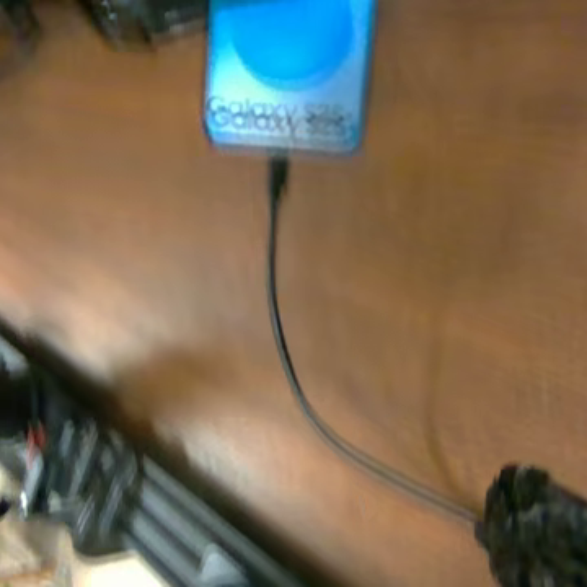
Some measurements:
* **jaw tip to the phone at 289,46 distance:** 210 mm
